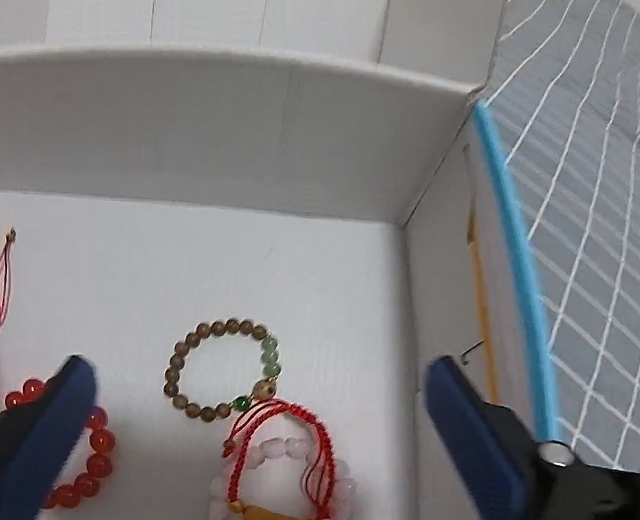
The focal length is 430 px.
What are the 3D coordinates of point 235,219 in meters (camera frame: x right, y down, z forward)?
(-0.053, -0.026, 0.270)

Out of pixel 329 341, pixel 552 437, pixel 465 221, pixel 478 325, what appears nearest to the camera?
pixel 552 437

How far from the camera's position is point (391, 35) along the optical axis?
35.3cm

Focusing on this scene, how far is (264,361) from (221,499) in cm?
7.9

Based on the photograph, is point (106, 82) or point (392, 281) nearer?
point (106, 82)

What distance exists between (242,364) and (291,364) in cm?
2.7

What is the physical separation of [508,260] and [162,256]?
0.19 m

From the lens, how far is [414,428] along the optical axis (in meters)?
0.23

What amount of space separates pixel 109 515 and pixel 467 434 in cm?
18.9

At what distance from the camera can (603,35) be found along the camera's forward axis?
0.65 metres

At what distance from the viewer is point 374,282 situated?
0.27 metres

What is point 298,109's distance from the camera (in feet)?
0.67

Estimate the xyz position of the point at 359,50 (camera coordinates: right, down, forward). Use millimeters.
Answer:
(43, -201, 382)

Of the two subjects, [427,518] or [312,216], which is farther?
[312,216]

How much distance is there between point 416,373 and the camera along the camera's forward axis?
9.59 inches

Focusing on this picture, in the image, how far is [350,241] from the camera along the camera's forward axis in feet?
0.91

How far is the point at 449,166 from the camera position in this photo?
8.68 inches

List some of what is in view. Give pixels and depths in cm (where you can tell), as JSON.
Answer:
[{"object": "open white box", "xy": [183, 125], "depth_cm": 20.9}, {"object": "white bead bracelet", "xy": [282, 503]}, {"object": "brown bead bracelet", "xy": [223, 366]}]
